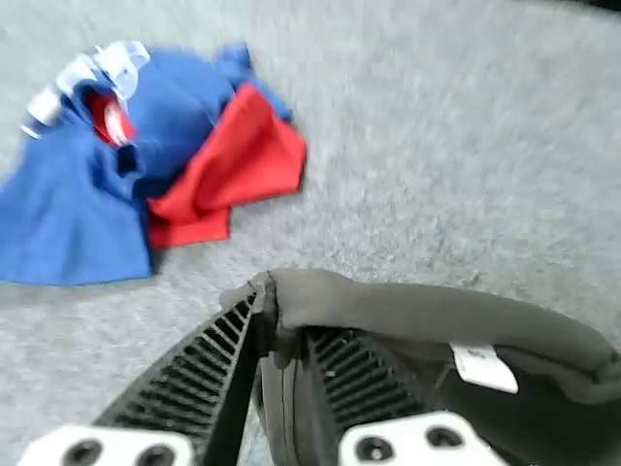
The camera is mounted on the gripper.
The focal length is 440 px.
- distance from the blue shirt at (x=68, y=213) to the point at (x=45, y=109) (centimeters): 11.8
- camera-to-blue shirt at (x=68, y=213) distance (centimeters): 39.3
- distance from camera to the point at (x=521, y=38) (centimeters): 41.0
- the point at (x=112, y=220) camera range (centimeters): 37.9
